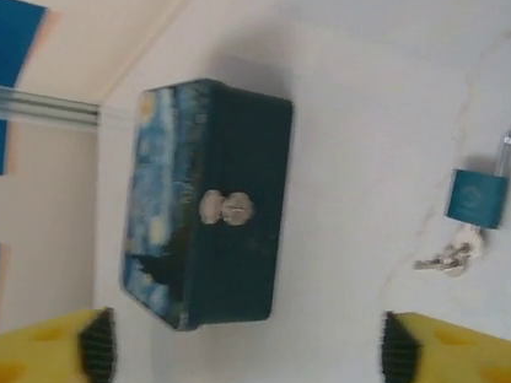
To line up with the silvery key at (451, 259), the gripper must shift right.
Distance from the claw tips to the box at (208, 199) is estimated at 23.1 cm.
In camera coordinates, the silvery key at (451, 259) has a depth of 24.1 cm.
